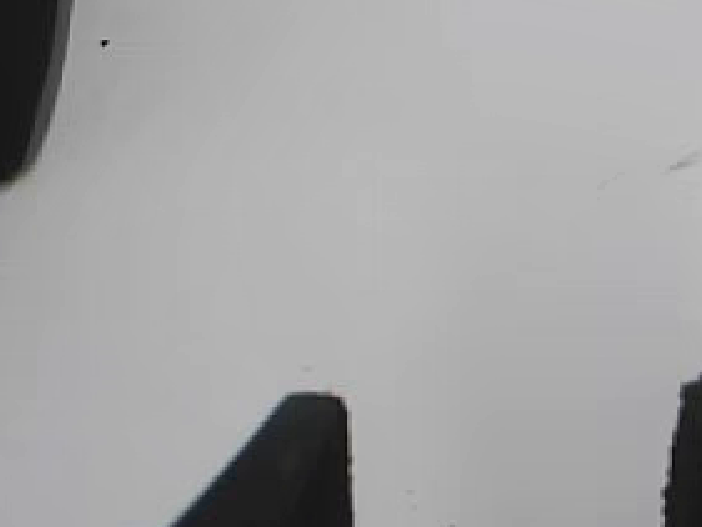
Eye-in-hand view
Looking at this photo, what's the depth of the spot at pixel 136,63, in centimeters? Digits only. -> 42.9
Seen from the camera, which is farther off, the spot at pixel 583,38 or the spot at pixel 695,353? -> spot at pixel 583,38
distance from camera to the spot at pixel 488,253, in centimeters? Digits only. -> 36.8
